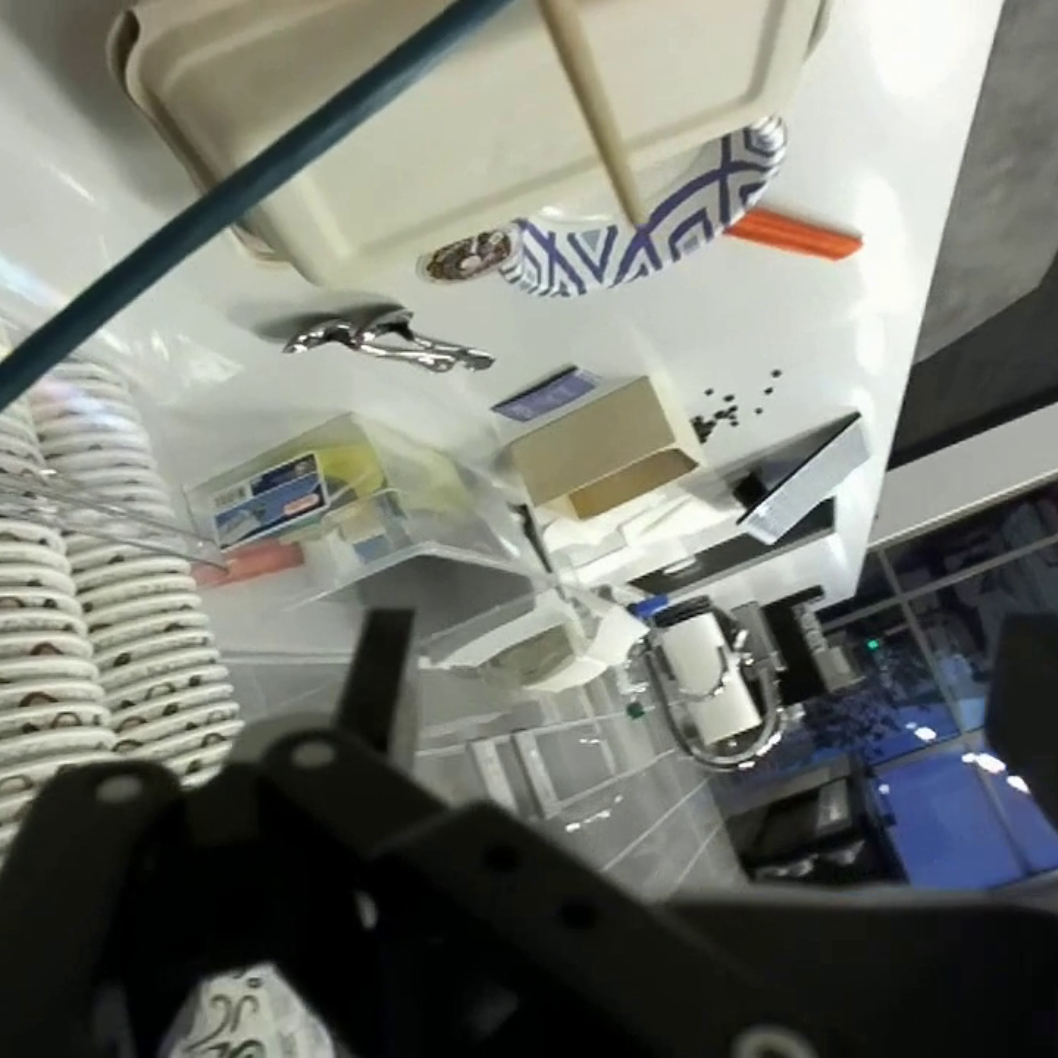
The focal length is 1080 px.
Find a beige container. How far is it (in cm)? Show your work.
Location: (604, 453)
Opposite edges: (528, 492), (680, 416)
Span in pixels = sqrt((680 - 528)^2 + (492 - 416)^2) = 170 px
Physical span: about 13.7 cm
Distance = focal length * physical span / span in pixels = 1080 * 13.7 / 170 = 87.0 cm
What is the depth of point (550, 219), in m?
0.53
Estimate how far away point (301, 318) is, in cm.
55.8
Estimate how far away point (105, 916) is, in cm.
8.9
